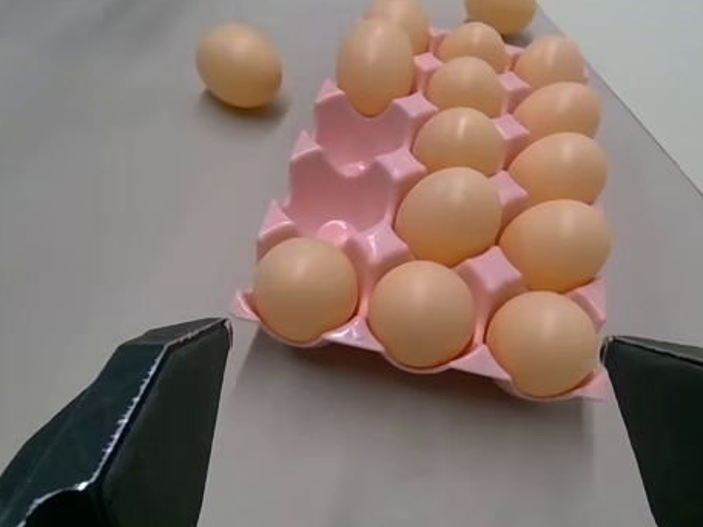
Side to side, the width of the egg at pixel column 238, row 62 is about 4 cm.
